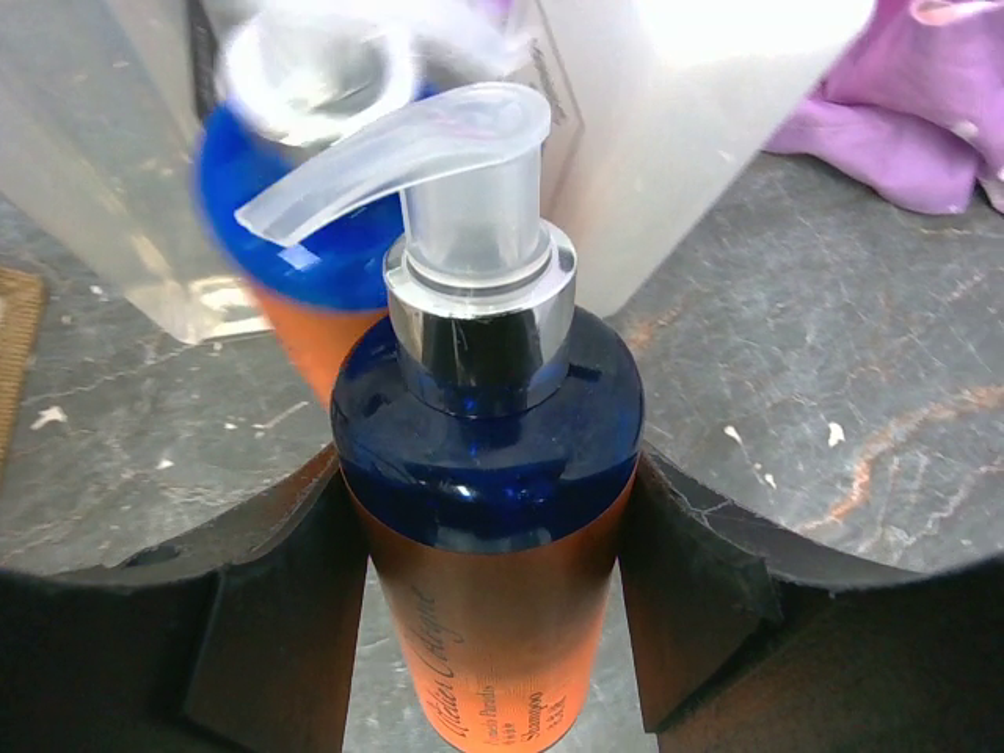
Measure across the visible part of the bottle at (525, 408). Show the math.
Physical span ≈ 5.3 cm
Edge pixels: (345, 476), (636, 367)
Span in the image = √((636 - 345)² + (476 - 367)²) = 311 px
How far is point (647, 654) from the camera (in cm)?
11.1
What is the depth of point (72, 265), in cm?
24.2
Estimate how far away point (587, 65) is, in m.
0.14
